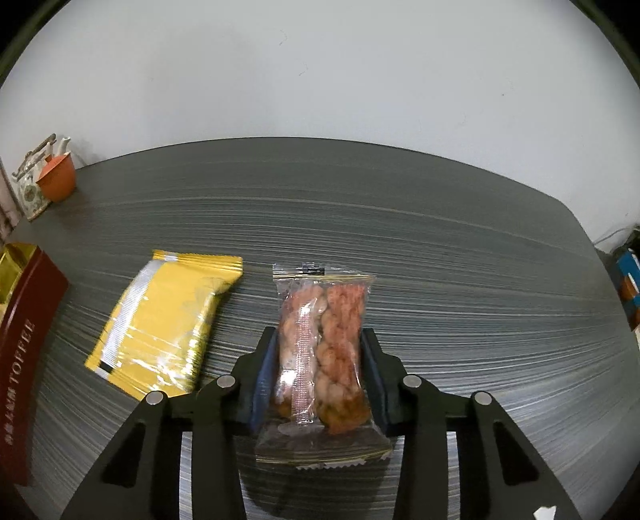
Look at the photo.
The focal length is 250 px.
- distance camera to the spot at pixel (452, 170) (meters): 0.267
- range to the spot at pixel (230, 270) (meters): 0.140
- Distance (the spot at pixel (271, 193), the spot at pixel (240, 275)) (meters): 0.097
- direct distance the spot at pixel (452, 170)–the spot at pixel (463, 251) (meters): 0.161
